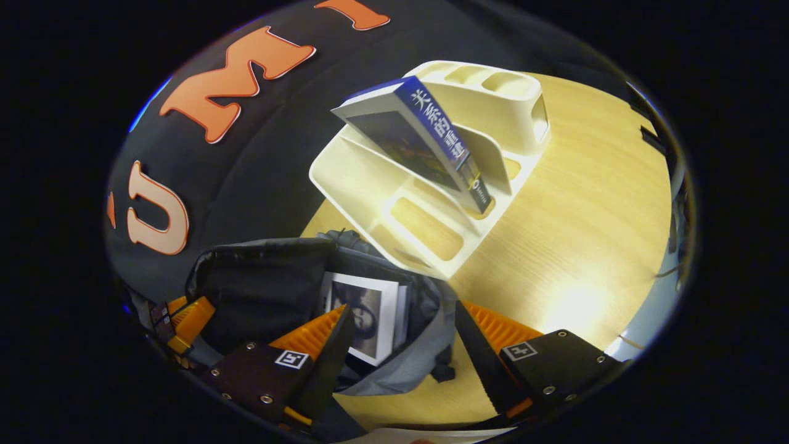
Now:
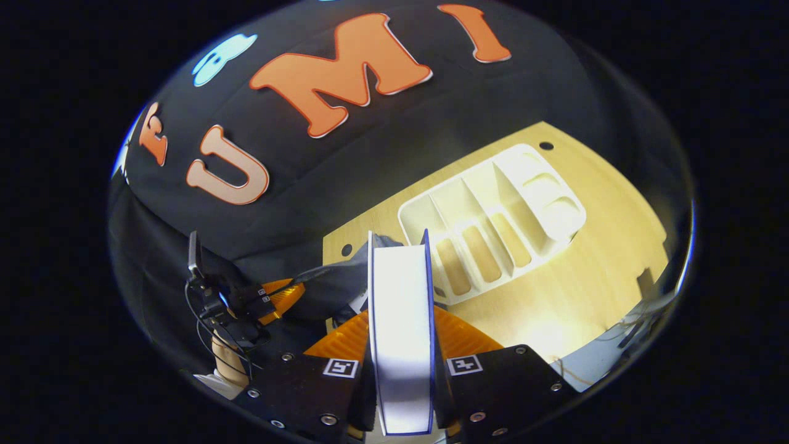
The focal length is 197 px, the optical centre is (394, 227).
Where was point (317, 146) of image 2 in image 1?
[221, 152]
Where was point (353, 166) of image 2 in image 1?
[264, 165]
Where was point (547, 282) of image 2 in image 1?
[561, 182]
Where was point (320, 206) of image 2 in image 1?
[251, 227]
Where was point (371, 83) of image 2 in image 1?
[258, 74]
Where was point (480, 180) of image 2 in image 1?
hidden
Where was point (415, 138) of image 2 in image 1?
[318, 113]
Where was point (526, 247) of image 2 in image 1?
[503, 155]
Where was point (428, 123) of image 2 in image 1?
[326, 93]
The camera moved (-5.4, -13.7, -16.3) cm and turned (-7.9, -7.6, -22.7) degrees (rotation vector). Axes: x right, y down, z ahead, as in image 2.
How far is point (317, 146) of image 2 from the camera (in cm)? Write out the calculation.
Same point in image 1: (221, 152)
Lens distortion: too large to triangulate
Depth ≈ 46.7 cm
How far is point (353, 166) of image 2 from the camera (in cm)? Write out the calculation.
Same point in image 1: (264, 165)
Lens distortion: too large to triangulate
Depth ≈ 57.4 cm
